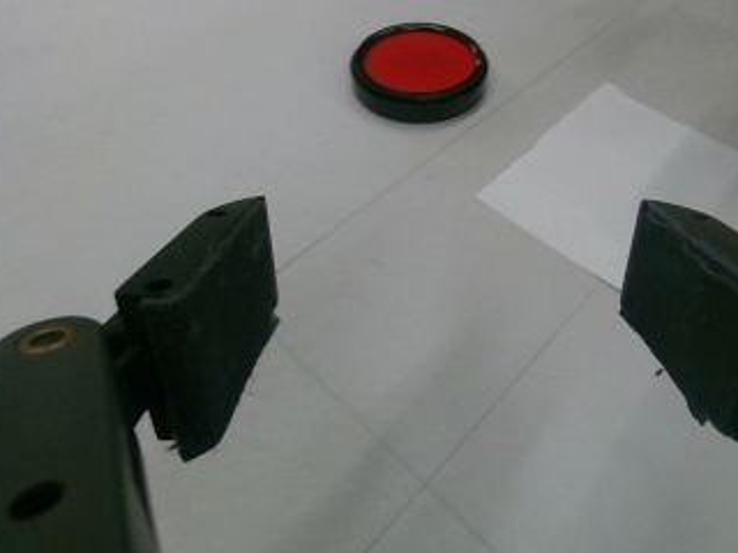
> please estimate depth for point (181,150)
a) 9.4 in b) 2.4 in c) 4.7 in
a
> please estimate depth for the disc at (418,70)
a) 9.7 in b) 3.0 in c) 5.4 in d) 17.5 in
a
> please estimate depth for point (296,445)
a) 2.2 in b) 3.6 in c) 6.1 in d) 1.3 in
c
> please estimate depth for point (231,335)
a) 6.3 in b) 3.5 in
b
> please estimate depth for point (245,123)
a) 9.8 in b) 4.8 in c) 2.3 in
a
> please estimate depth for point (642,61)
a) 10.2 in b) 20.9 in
a
